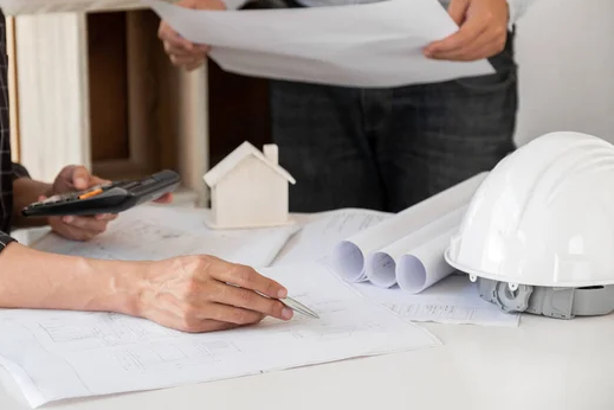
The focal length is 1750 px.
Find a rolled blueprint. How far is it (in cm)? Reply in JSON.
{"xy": [398, 231], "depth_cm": 207.1}
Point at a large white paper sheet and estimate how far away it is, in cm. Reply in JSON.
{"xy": [329, 43], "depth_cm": 243.4}
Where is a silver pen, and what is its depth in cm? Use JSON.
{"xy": [299, 307], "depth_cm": 189.3}
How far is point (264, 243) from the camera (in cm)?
215.0
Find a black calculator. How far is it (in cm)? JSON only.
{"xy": [107, 197], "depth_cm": 207.6}
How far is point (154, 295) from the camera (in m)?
1.866
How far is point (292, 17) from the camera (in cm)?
234.9
